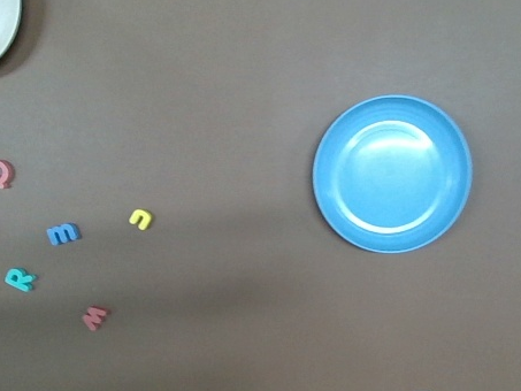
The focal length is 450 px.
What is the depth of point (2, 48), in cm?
53.7
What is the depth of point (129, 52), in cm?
55.6
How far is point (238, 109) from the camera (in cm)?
56.7
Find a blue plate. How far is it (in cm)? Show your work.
Pixel: (393, 161)
Edges: (313, 174), (472, 174)
Apparent size = 472 - 313 = 159 px
Physical size ≈ 19.8 cm
Distance from the camera = focal length · physical size / apparent size = 450 · 19.8 / 159 = 56.0 cm
